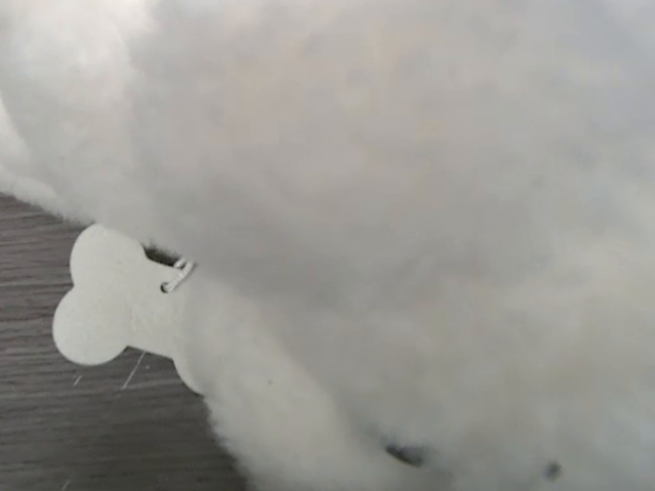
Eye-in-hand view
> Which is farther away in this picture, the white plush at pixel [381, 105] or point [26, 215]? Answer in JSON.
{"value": "point [26, 215]"}
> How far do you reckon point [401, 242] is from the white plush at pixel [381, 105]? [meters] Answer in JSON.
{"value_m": 0.015}
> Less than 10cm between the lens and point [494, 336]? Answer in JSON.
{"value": true}
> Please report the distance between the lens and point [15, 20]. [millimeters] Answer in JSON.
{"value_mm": 95}
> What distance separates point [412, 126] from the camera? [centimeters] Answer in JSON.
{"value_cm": 6.6}
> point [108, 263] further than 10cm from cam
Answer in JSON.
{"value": true}
